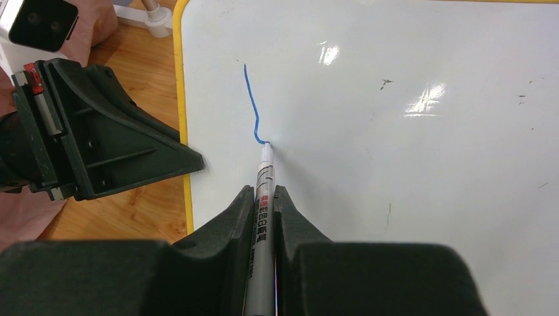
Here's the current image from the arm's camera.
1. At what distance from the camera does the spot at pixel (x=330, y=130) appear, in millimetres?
Roughly 179 mm.
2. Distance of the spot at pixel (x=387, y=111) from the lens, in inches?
Roughly 6.5 in.
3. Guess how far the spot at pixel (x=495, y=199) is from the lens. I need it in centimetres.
Roughly 16.9 cm.
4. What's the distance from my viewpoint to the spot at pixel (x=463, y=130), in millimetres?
Roughly 159 mm.
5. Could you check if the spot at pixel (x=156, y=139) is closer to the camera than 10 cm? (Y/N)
N.
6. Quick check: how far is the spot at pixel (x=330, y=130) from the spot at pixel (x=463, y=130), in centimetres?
Roughly 7.5 cm.
